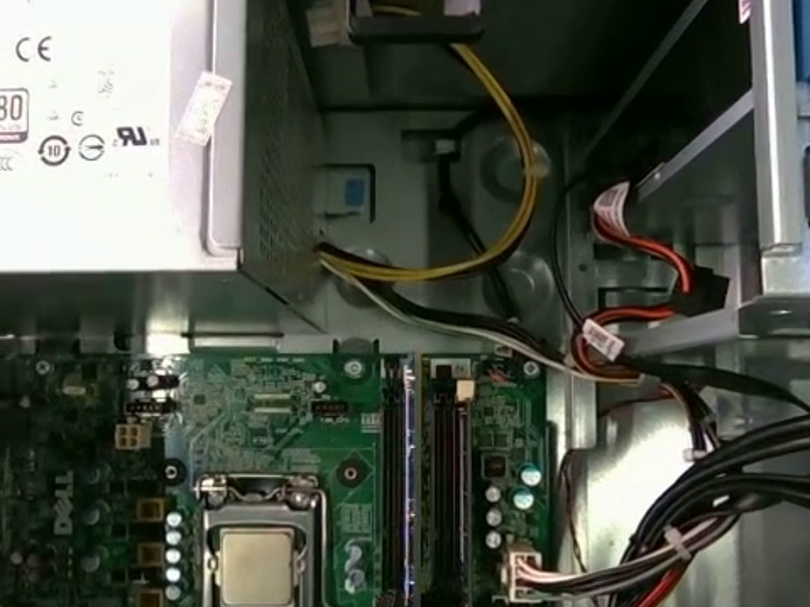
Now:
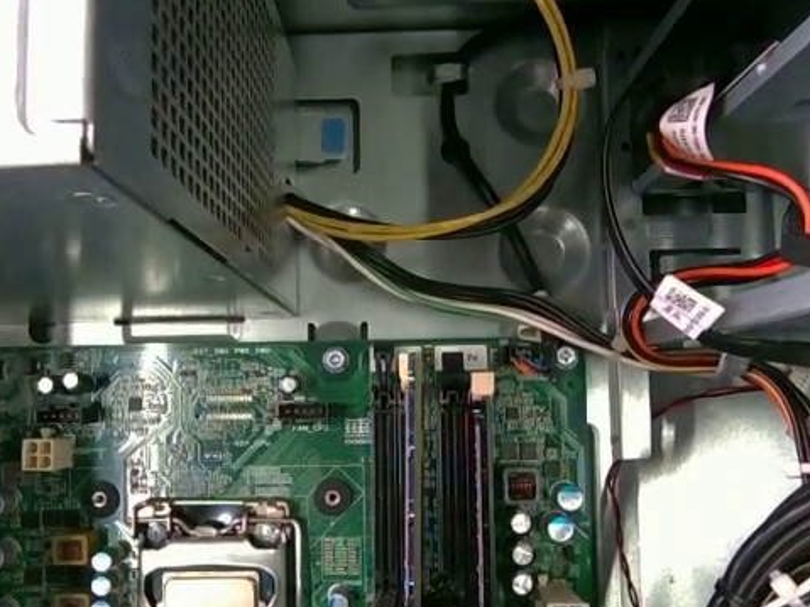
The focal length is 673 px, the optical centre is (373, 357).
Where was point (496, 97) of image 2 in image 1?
[482, 163]
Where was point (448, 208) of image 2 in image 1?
[444, 251]
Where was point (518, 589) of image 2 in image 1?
[490, 543]
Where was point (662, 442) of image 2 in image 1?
[606, 435]
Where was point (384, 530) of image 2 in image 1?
[390, 498]
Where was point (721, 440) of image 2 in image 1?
[653, 434]
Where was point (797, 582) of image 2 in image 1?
[682, 533]
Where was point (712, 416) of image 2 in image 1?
[646, 416]
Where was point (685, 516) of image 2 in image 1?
[623, 493]
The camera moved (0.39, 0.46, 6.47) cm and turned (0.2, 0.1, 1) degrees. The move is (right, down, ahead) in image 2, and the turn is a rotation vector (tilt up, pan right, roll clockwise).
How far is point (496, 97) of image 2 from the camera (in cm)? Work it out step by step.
In image 1: (482, 163)
Lens distortion: small
With the camera's turn undone = (482, 163) rotated by (-0.2, -0.1, -1) degrees = (477, 164)
Shift in y = 164 - 97 = 67 px
Pixels from centre = 164 - 357 = -193 px
Depth = (focal length * move down - pixels from centre * move ahead) / shift = (673 * 0.46 - (-193) * 6.47) / 67 = (309.58 - (-1248.71)) / 67 = 1558.29 / 67 = 23.3 cm
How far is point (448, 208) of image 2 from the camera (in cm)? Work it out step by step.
In image 1: (444, 251)
Lens distortion: small
With the camera's turn undone = (444, 251) rotated by (-0.2, -0.1, -1) degrees = (441, 252)
Shift in y = 252 - 208 = 44 px
Pixels from centre = 252 - 357 = -105 px
Depth = (focal length * move down - pixels from centre * move ahead) / shift = (673 * 0.46 - (-105) * 6.47) / 44 = (309.58 - (-679.35)) / 44 = 988.93 / 44 = 22.5 cm
